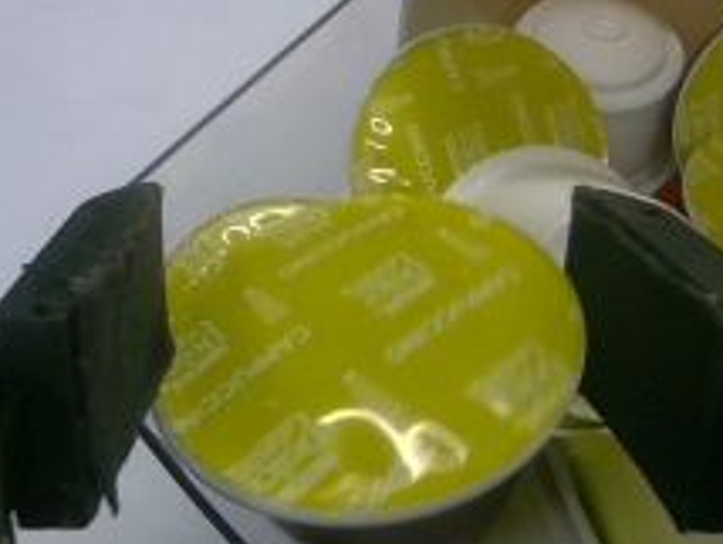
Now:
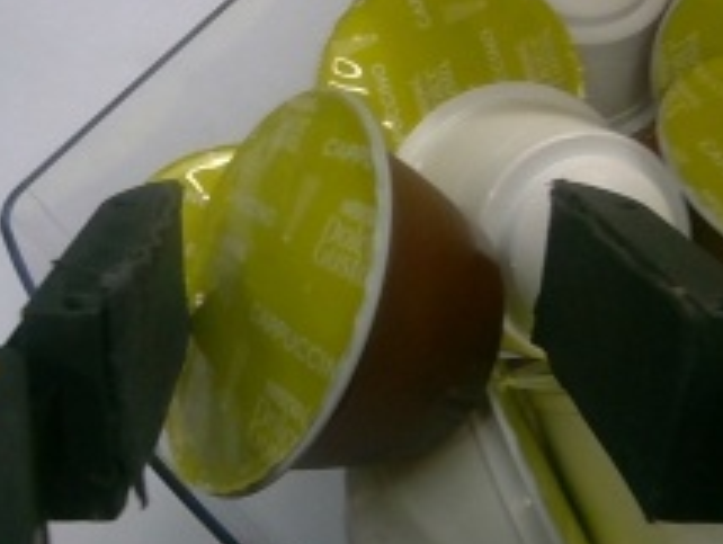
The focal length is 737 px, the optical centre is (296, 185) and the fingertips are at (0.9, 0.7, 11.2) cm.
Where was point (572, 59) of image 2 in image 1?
[596, 124]
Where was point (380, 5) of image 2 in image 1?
[415, 67]
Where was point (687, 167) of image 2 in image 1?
[716, 232]
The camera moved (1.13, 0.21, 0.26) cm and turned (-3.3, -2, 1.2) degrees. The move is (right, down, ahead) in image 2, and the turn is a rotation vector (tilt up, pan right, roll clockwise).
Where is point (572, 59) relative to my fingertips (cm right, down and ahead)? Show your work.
Match in image 1: (596, 124)
Lens distortion: small
Without the rotation = (596, 124) rotated by (3.3, 2, -1.2) degrees = (627, 73)
Parallax in x = 627 - 572 = 55 px
Pixels from centre = 627 - 296 = 331 px
Depth = (focal length × move right - pixels from centre × move ahead) / parallax = (737 × 1.13 - 331 × 0.26) / 55 = (832.81 - 86.06) / 55 = 746.75 / 55 = 13.6 cm
Right of the camera = (x - centre x) × depth / focal length = (572 - 296) × 13.6 / 737 = 5.1 cm
Down from the camera = (y - centre y) × depth / focal length = (59 - 185) × 13.6 / 737 = -2.3 cm
Offset = (right, down, depth) - fingertips = (5.1, -2.3, 13.6) - (0.9, 0.7, 11.2) = (4.2, -3.0, 2.4) cm
Between the fingers? no
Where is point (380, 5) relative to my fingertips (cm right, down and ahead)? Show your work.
Match in image 1: (415, 67)
Lens distortion: small
Without the rotation = (415, 67) rotated by (3.3, 2, -1.2) degrees = (440, 19)
Parallax in x = 440 - 380 = 60 px
Pixels from centre = 440 - 296 = 144 px
Depth = (focal length × move right - pixels from centre × move ahead) / parallax = (737 × 1.13 - 144 × 0.26) / 60 = (832.81 - 37.44) / 60 = 795.37 / 60 = 13.3 cm
Right of the camera = (x - centre x) × depth / focal length = (380 - 296) × 13.3 / 737 = 1.5 cm
Down from the camera = (y - centre y) × depth / focal length = (5 - 185) × 13.3 / 737 = -3.2 cm
Offset = (right, down, depth) - fingertips = (1.5, -3.2, 13.3) - (0.9, 0.7, 11.2) = (0.6, -3.9, 2.1) cm
Between the fingers? no
